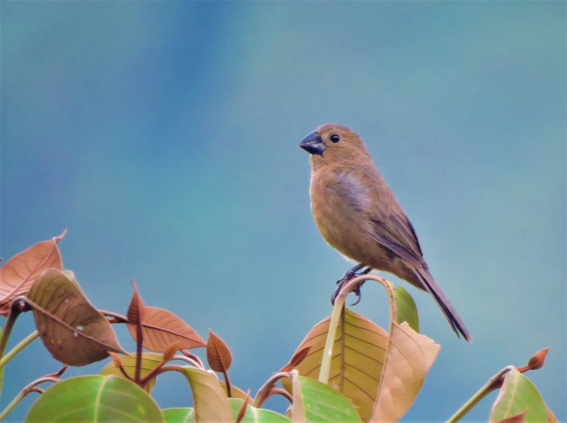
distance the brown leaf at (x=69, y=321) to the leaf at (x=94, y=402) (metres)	0.039
